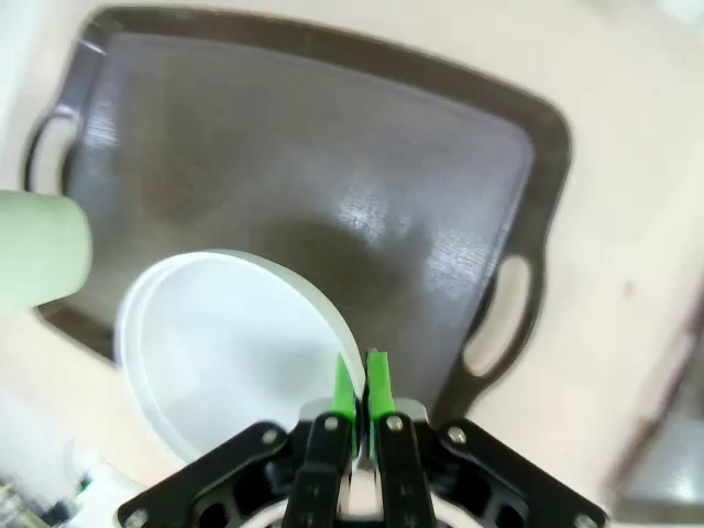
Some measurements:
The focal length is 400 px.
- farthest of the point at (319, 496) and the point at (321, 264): point at (321, 264)
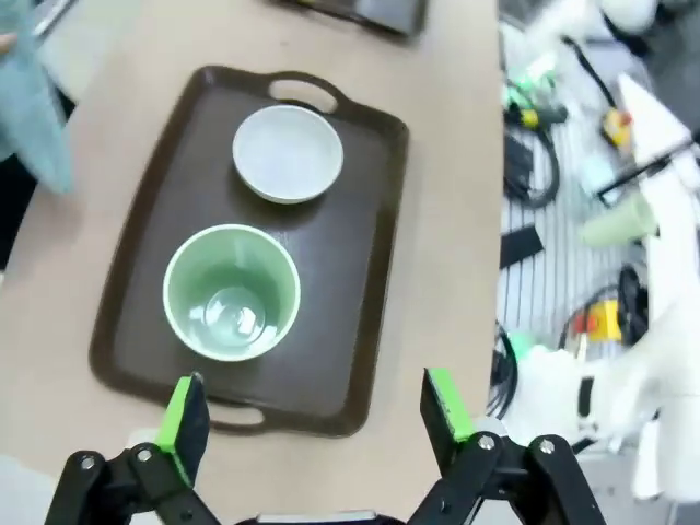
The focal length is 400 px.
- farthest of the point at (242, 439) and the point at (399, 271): point at (399, 271)
